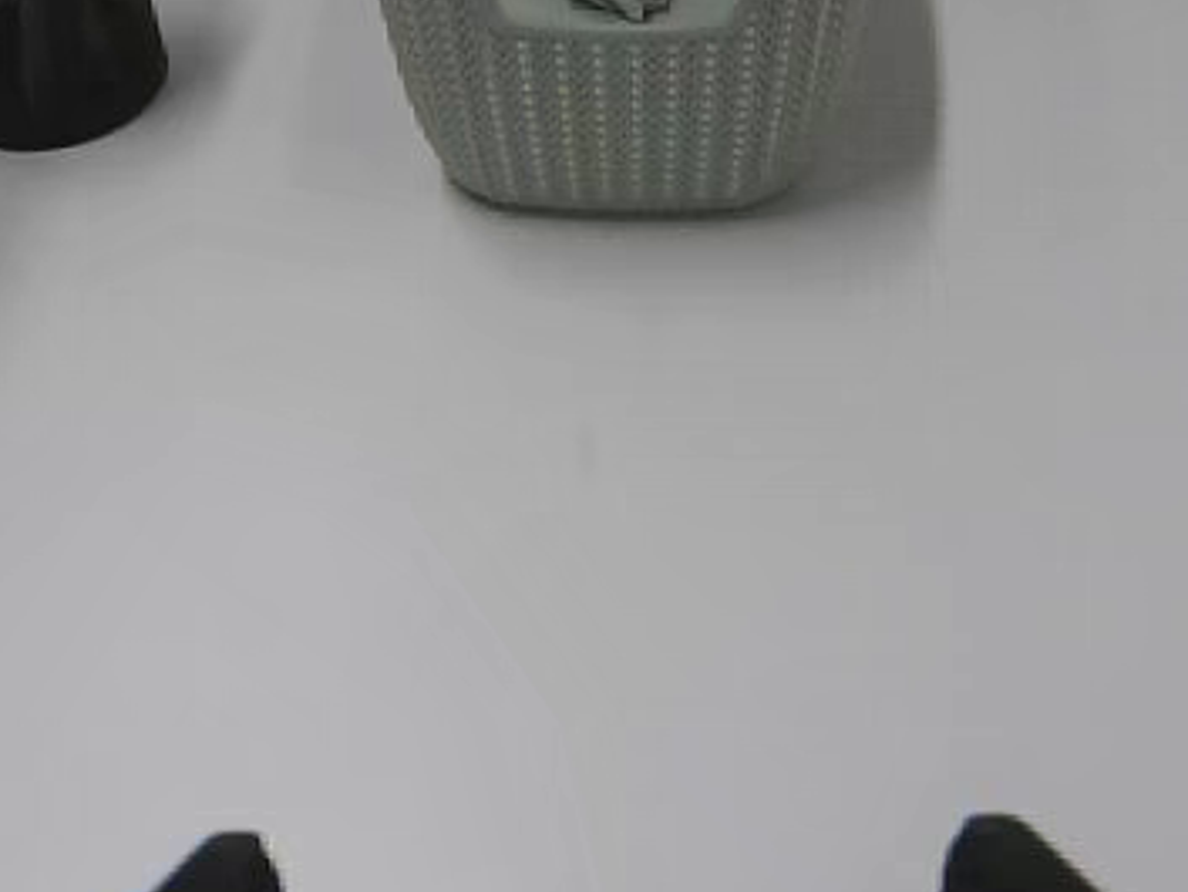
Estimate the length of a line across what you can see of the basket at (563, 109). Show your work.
Actual size ≈ 13.1 cm
Edge pixels: (392, 38), (856, 38)
Apparent size = 856 - 392 = 464 px
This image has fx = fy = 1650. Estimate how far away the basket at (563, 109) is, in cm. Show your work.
Depth = focal length · actual size / apparent size = 1650 · 13.1 / 464 = 46.6 cm
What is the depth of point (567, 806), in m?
0.386
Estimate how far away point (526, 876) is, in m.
0.375
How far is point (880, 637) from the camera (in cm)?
41.3
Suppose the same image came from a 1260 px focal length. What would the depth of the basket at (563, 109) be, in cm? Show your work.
Depth = focal length · actual size / apparent size = 1260 · 13.1 / 464 = 35.6 cm
